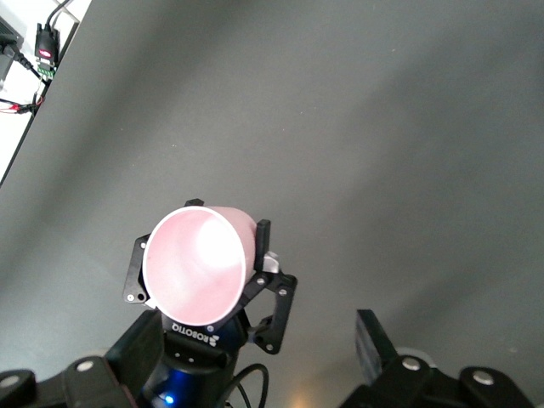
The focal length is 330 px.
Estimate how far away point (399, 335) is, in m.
0.694
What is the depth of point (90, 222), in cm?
73.4
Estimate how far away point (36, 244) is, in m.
0.796
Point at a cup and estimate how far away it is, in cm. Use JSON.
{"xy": [196, 263], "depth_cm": 25.5}
